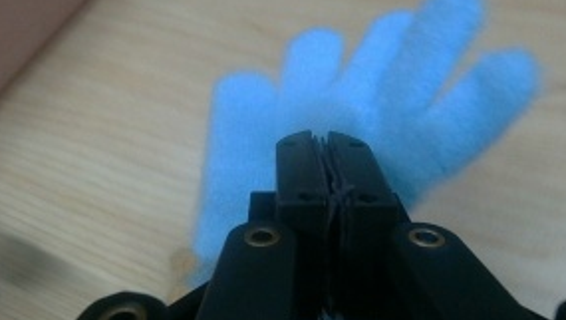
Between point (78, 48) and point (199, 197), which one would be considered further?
point (78, 48)

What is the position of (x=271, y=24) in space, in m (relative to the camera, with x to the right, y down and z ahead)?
(-0.008, -0.086, 0.274)

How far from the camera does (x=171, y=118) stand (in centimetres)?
24.4

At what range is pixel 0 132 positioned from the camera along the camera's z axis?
256 millimetres

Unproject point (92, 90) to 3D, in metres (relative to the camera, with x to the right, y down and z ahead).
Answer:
(-0.118, -0.043, 0.264)

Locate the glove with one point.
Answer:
[392,70]

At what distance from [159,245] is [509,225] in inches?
6.15

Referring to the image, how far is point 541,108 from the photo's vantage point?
0.702 feet

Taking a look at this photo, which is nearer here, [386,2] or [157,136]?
[157,136]

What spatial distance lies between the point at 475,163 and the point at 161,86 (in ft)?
0.58

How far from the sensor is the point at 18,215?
8.76 inches

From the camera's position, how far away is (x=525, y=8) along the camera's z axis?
251 millimetres

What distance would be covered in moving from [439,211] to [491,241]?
0.02m

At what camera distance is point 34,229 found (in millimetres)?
217

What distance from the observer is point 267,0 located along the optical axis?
28.7 centimetres

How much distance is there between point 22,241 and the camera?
0.21 m

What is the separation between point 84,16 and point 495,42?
0.27m
